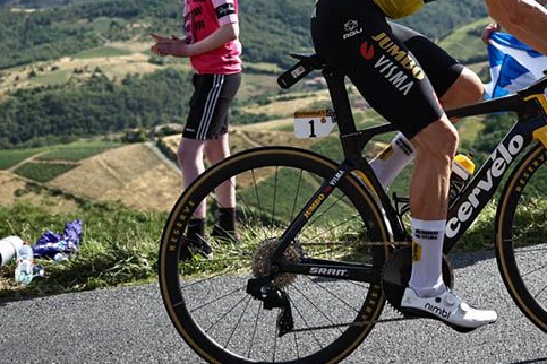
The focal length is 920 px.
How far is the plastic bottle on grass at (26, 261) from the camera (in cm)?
541.4
